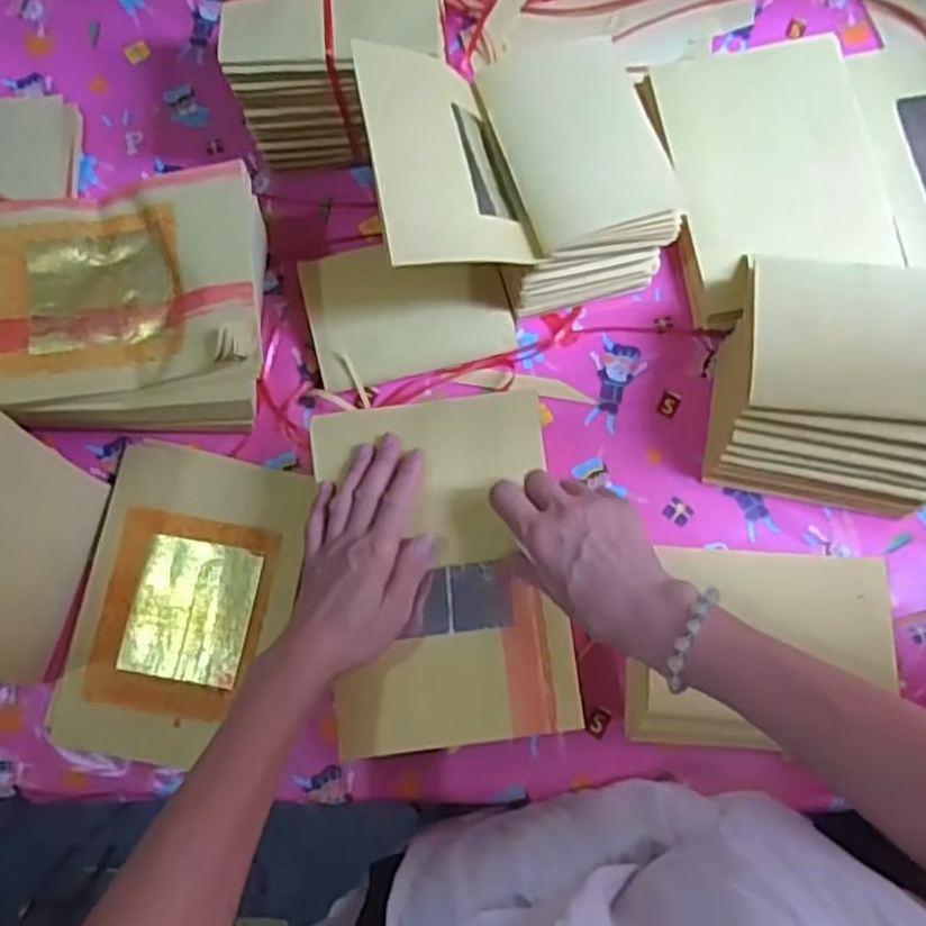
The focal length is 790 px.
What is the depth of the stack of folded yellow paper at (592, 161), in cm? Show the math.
Edges: (560, 44), (607, 297)
Physical size ≈ 20.1 cm
Size in the image = √((607 - 560)² + (297 - 44)²) = 257 px
Depth = focal length × physical size / size in the image = 790 × 20.1 / 257 = 61.8 cm
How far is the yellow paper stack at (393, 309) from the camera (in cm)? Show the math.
Edges: (309, 330), (505, 286)
Physical size ≈ 16.5 cm
Size in the image = √((505 - 309)² + (330 - 286)²) = 201 px
Depth = focal length × physical size / size in the image = 790 × 16.5 / 201 = 64.9 cm
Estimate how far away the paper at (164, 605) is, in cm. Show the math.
Edges: (229, 458), (143, 763)
Physical size ≈ 24.5 cm
Size in the image = √((229 - 143)² + (763 - 458)²) = 317 px
Depth = focal length × physical size / size in the image = 790 × 24.5 / 317 = 61.1 cm
